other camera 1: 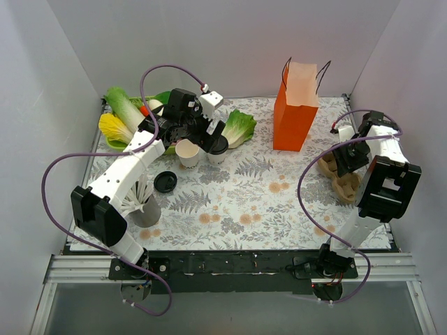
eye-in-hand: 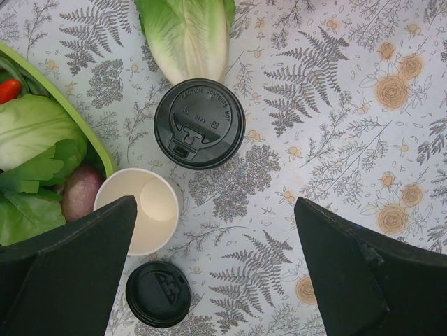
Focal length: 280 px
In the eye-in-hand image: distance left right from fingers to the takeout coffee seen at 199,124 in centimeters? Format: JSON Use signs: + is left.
{"left_cm": 1.6}
